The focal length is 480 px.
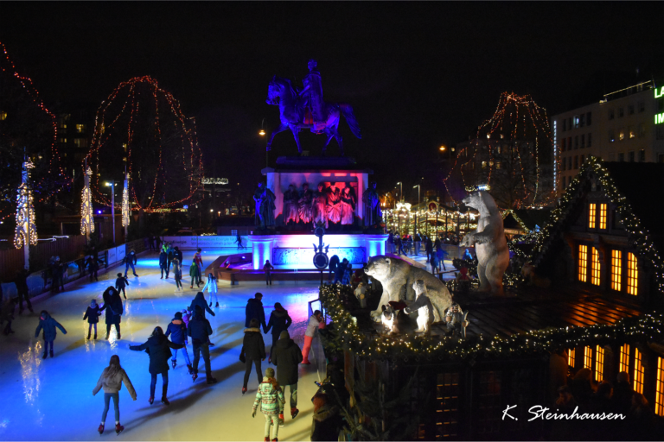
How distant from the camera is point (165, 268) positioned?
24.0 m

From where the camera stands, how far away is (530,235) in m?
18.0

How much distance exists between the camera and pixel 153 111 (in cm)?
4462

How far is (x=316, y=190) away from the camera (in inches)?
965

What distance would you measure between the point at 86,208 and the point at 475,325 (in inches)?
1139

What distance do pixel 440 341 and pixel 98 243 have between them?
96.3ft

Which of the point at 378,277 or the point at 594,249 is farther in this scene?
the point at 594,249

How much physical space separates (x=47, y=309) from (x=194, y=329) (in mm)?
9877

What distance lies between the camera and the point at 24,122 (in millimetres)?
25297

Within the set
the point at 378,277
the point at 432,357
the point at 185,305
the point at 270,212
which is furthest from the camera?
the point at 270,212

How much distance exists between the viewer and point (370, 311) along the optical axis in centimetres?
975

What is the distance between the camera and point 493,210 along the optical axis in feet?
31.9

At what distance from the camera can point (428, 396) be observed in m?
6.23

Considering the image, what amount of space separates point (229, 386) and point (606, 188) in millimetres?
8098

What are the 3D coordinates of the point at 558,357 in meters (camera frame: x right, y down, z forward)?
(3.51, 2.13, 7.41)

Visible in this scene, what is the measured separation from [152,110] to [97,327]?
35261 mm

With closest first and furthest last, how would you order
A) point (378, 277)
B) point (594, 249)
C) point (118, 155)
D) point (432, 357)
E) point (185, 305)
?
point (432, 357) → point (378, 277) → point (594, 249) → point (185, 305) → point (118, 155)

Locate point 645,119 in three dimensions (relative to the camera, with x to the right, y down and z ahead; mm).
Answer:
(27721, -8985, 42188)

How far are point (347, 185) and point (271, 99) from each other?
5939 millimetres

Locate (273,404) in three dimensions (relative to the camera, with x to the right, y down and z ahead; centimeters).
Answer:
(-83, 263, 682)

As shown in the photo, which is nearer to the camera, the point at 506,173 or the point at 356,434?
the point at 356,434

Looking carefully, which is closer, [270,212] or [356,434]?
[356,434]

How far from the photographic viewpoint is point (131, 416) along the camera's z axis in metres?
7.97
